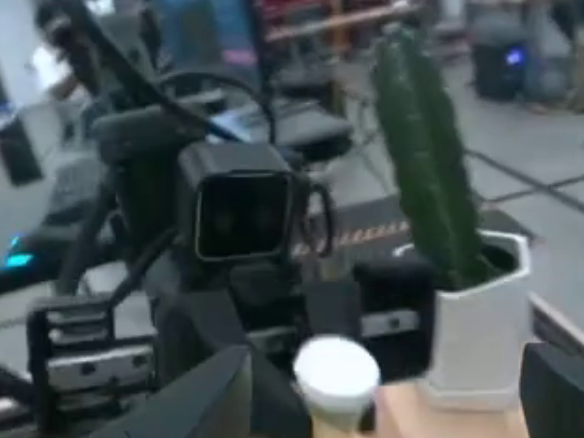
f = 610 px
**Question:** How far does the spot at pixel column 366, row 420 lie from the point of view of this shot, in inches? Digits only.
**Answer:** 7.6

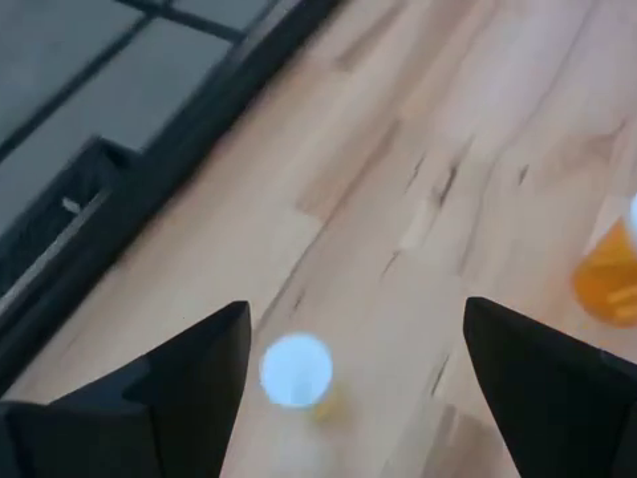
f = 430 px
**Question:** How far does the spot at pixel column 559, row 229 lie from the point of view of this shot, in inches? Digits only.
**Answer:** 9.3

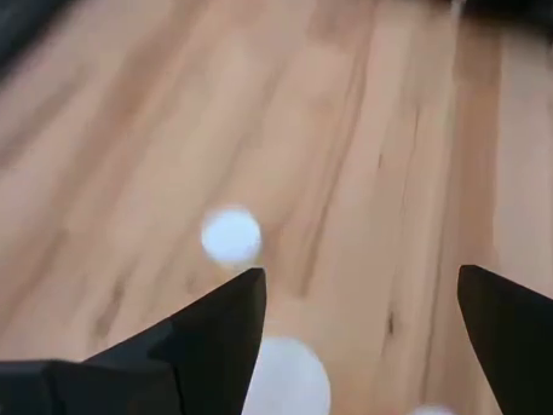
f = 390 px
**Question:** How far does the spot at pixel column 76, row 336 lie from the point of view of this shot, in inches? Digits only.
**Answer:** 8.7

